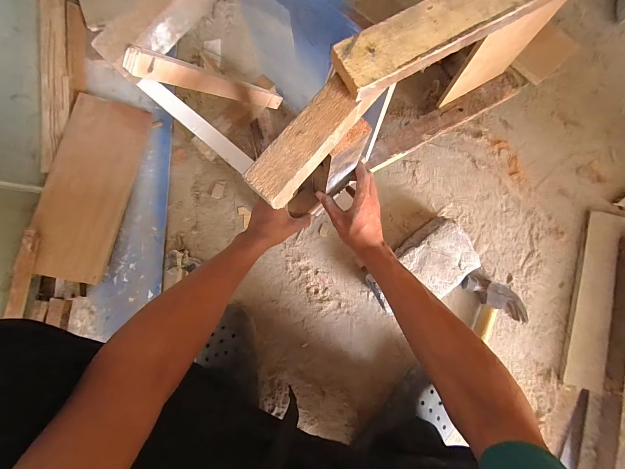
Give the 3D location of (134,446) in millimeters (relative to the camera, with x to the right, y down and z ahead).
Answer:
(-131, 156, 212)

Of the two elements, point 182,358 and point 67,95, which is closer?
point 182,358

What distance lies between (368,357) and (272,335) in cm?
20.0

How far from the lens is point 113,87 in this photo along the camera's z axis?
26.38 inches

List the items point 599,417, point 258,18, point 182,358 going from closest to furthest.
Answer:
point 182,358, point 258,18, point 599,417

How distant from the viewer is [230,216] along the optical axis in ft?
2.06

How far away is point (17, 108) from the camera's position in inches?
22.94

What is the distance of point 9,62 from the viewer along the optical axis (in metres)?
0.59

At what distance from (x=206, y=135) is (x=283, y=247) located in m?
0.32

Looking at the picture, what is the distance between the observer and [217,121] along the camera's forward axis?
0.58 metres

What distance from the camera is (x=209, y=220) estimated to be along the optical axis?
0.63 metres

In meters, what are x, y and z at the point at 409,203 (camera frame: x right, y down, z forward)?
(0.210, -0.067, 0.622)

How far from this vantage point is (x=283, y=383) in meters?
0.58

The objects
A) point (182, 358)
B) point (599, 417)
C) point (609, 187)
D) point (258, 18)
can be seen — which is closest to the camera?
point (182, 358)

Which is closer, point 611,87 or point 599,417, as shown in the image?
point 599,417

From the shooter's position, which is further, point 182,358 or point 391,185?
point 391,185

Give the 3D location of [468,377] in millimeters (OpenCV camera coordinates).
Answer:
(164, 150, 301)

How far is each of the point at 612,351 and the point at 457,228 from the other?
0.38 metres

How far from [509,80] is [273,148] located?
23.31 inches

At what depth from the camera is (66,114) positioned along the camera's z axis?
2.031 ft

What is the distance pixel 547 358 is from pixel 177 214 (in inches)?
32.35

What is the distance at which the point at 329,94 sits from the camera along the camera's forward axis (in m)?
0.29

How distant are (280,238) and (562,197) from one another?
61.0 centimetres
